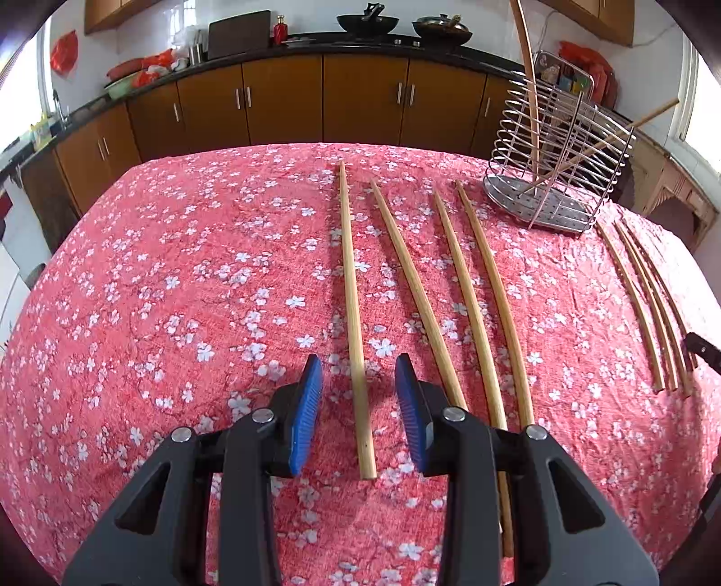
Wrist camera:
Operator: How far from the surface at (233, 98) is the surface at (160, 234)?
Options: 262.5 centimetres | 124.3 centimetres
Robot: 124.3 centimetres
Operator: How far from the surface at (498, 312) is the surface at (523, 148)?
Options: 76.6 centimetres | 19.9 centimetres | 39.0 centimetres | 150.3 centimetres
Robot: 150.3 centimetres
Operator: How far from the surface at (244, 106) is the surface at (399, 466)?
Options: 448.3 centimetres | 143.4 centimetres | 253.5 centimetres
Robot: 143.4 centimetres
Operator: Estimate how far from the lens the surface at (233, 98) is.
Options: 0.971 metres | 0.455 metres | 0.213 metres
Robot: 0.971 metres
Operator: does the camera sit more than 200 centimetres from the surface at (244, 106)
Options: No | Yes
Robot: No
